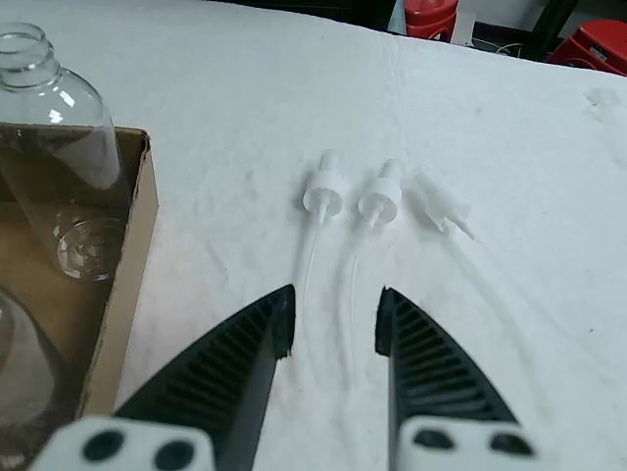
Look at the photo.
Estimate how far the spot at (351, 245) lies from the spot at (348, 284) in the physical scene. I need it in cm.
Approximately 2.6 cm.
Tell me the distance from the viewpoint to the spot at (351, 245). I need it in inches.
It's 10.2 in away.
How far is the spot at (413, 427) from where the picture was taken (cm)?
Estimated at 8.0 cm.
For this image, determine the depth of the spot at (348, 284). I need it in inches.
The spot at (348, 284) sits about 9.5 in away.
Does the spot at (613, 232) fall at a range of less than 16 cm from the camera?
no
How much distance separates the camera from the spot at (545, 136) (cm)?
Looks like 36.3 cm.
